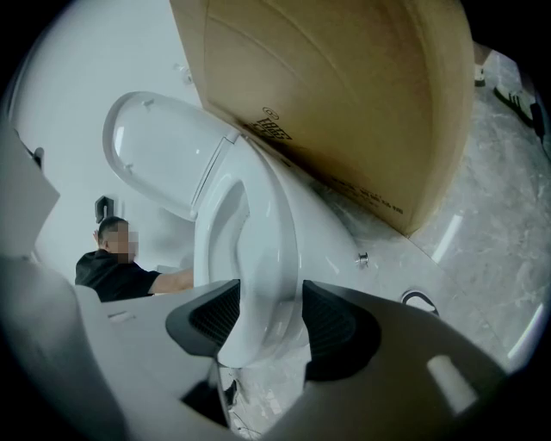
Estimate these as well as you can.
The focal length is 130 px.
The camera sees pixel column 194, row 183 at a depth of 445 mm.
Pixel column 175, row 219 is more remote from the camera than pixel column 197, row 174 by 327 mm.
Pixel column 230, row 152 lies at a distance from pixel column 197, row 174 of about 167 mm.
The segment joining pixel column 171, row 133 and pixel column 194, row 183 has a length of 201 mm.
